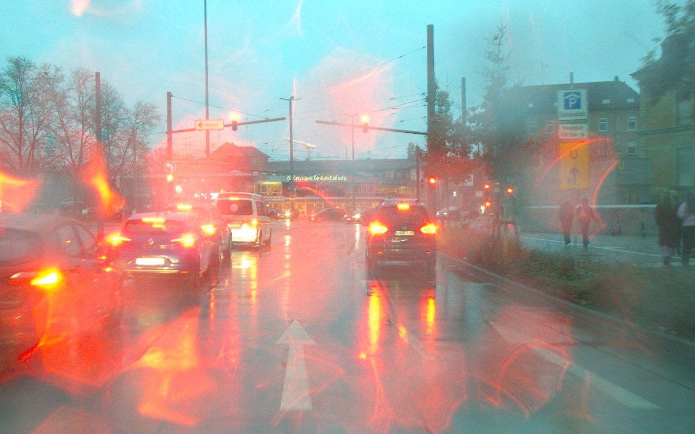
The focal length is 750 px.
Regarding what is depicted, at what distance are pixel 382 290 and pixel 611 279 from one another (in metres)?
6.54

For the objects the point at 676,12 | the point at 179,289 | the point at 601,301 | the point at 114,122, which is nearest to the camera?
the point at 676,12

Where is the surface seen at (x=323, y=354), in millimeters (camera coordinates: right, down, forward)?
(-271, 1452, 8266)

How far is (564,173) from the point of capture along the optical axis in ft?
47.9

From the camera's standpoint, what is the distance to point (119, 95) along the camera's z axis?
37.5 metres

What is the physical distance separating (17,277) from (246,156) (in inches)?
1292

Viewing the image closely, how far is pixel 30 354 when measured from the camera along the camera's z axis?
662cm

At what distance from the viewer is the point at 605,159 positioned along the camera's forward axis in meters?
14.5

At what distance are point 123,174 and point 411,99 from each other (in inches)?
1039

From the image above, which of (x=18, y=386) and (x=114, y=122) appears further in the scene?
(x=114, y=122)

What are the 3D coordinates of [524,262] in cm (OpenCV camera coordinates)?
(346, 85, 1478)

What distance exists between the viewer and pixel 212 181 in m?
38.9

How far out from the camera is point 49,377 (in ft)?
21.8

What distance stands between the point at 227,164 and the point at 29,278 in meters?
32.6

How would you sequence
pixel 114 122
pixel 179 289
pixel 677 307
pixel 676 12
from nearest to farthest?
pixel 676 12 → pixel 677 307 → pixel 179 289 → pixel 114 122

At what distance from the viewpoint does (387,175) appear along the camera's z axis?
64.1 ft

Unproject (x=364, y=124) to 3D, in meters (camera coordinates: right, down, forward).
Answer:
(0.92, -4.67, 39.32)

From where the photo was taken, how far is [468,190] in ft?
49.3

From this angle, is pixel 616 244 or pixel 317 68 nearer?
pixel 616 244

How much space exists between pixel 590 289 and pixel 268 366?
22.2ft

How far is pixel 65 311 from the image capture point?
22.3 ft

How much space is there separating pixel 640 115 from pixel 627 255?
2.54 m

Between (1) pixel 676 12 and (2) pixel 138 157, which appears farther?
(2) pixel 138 157
